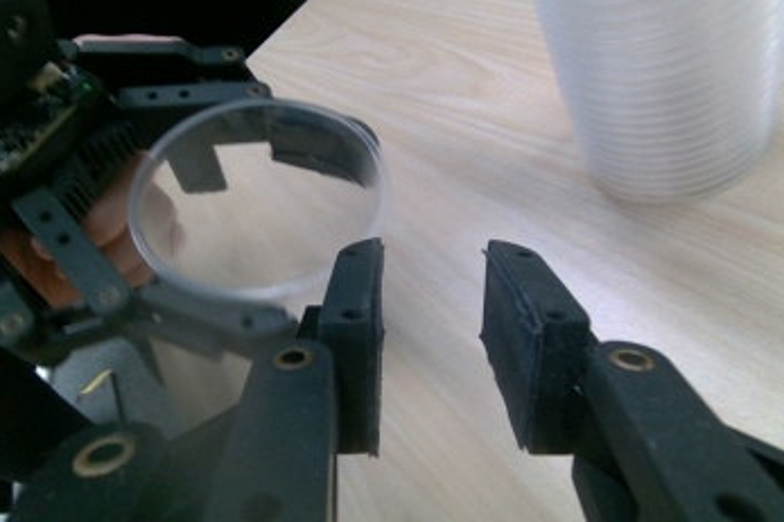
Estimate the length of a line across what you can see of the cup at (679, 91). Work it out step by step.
Real span ≈ 7.2 cm
Edges: (561, 91), (780, 91)
Span in the image = 780 - 561 = 219 px
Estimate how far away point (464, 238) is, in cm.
22.9
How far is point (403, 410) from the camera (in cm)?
19.7
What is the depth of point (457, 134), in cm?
27.0
